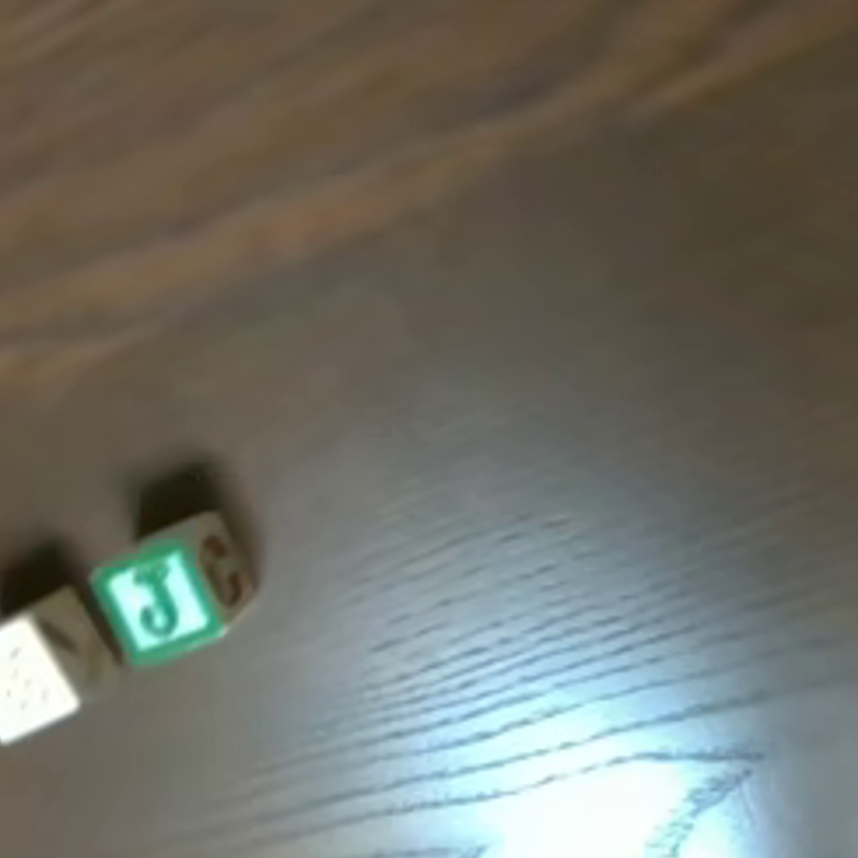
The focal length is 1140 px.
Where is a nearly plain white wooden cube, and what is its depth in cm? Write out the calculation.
Position in the image: (36, 663)
Opposite edges: (10, 617), (63, 716)
Span in the image = √((63 − 10)² + (716 − 617)²) = 112 px
Physical span ≈ 3.2 cm
Depth = focal length × physical span ÷ span in the image = 1140 × 3.2 ÷ 112 = 32.6 cm
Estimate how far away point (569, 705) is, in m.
0.335
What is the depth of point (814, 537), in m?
0.310
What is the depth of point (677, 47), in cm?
27.9
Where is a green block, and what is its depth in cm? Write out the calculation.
Position in the image: (152, 593)
Opposite edges: (137, 553), (182, 652)
Span in the image = √((182 − 137)² + (652 − 553)²) = 109 px
Physical span ≈ 3.0 cm
Depth = focal length × physical span ÷ span in the image = 1140 × 3.0 ÷ 109 = 31.4 cm
